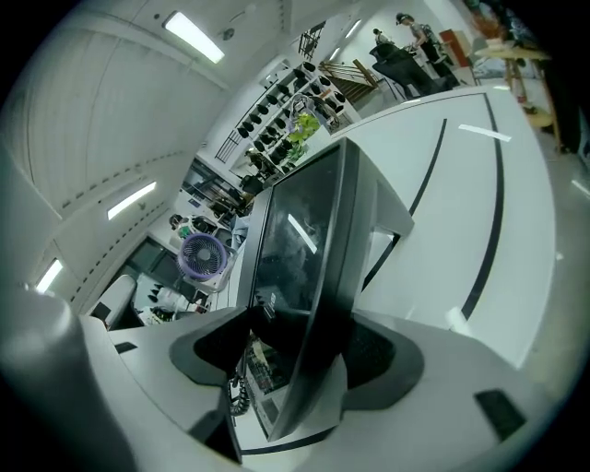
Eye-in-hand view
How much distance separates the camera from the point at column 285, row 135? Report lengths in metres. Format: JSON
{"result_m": 2.31}
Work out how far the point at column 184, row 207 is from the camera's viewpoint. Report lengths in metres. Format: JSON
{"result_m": 3.87}
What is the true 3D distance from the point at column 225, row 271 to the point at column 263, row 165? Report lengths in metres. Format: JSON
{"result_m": 4.46}
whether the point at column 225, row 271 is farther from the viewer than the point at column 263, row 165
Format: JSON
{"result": false}
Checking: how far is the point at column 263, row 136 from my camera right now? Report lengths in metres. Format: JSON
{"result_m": 2.29}
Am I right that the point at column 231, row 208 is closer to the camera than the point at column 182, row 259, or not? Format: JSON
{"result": false}
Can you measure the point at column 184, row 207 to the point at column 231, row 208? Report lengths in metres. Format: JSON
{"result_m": 1.75}
